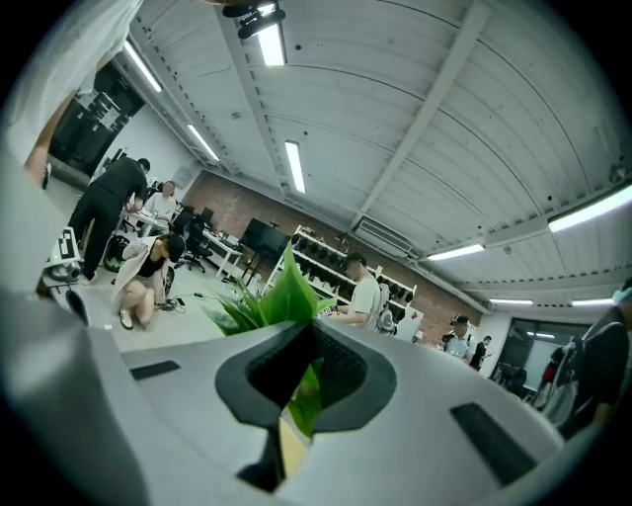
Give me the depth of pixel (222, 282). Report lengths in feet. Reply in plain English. It's 10.1 ft away.
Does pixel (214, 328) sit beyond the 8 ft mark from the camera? No.
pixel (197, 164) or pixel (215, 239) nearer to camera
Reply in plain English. Pixel (215, 239) is nearer.
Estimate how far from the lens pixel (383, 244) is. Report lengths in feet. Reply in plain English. About 11.2 ft.
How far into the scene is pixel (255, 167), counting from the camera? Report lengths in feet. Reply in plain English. About 11.7 ft from the camera.
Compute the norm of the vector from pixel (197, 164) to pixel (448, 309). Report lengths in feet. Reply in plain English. It comes to 29.9 ft.
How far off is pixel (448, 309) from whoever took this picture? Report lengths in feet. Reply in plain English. Approximately 10.6 ft.
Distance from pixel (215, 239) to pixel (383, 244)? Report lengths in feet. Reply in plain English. Roughly 13.8 ft.
